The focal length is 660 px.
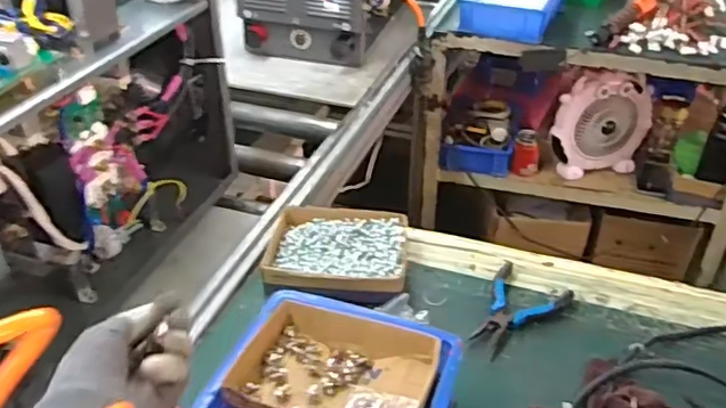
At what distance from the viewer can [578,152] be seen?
1815 mm

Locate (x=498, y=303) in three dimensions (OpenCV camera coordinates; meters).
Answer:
(0.166, 0.122, 0.805)

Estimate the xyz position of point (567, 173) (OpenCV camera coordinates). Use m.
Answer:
(0.570, -0.084, 1.829)

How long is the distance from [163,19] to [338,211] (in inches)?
13.52

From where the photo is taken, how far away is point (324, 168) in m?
1.11

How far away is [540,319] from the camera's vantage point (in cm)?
80.1

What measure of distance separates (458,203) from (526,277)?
1.11 meters

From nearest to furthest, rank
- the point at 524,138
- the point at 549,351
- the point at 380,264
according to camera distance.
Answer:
the point at 549,351, the point at 380,264, the point at 524,138

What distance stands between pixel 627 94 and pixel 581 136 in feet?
0.52

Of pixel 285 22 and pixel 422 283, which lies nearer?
pixel 422 283

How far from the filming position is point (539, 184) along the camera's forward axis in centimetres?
189.1

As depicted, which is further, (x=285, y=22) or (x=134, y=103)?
(x=285, y=22)

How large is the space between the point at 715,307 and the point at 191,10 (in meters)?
0.77

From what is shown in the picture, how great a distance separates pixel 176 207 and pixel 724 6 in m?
1.57

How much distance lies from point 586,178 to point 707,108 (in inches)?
27.70

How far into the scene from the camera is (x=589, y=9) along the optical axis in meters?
1.78

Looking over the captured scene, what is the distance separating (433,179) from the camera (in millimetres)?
1945

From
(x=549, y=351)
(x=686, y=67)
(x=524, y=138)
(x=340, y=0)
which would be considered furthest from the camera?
(x=524, y=138)

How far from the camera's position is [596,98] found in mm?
1741

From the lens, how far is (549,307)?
796mm

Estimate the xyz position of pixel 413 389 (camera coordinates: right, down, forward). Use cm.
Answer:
(5.0, 18.3, 64.7)

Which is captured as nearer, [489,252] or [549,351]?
[549,351]

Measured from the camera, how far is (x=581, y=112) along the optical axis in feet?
5.71
